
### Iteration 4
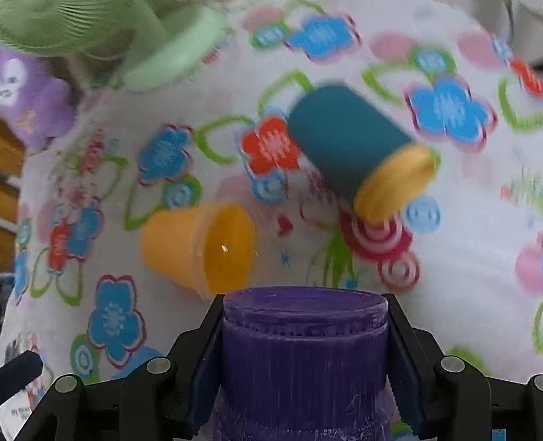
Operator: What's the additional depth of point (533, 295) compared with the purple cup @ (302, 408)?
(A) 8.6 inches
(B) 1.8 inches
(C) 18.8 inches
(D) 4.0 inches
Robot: (D)

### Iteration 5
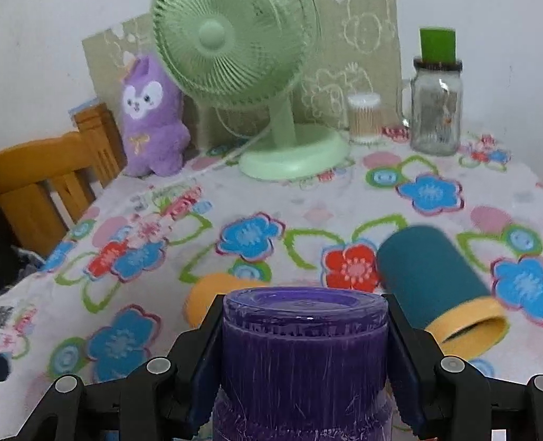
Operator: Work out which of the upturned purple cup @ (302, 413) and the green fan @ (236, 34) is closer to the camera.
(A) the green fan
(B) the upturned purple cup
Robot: (B)
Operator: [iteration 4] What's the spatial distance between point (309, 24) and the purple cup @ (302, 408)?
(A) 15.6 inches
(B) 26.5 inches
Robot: (A)
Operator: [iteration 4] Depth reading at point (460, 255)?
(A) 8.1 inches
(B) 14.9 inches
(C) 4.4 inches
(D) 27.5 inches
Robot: (A)
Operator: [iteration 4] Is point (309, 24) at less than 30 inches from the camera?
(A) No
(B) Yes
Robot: (B)
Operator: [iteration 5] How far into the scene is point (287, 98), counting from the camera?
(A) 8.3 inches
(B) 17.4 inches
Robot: (B)
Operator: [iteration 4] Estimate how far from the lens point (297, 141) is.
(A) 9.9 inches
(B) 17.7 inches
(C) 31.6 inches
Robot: (A)
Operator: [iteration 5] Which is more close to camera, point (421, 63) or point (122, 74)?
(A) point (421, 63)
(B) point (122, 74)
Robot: (A)
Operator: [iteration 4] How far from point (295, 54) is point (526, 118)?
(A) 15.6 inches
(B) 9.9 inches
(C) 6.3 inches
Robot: (B)
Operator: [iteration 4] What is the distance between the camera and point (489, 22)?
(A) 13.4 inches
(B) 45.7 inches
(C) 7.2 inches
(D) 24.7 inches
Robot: (D)
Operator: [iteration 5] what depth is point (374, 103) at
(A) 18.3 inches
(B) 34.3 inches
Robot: (A)
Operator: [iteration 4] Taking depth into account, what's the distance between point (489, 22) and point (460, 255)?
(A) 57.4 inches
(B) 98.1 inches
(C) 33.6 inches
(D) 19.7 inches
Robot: (C)
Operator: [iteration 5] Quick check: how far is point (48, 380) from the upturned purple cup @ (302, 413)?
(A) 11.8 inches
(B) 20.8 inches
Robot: (A)
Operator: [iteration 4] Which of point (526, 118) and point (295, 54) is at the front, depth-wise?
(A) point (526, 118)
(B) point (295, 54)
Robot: (A)
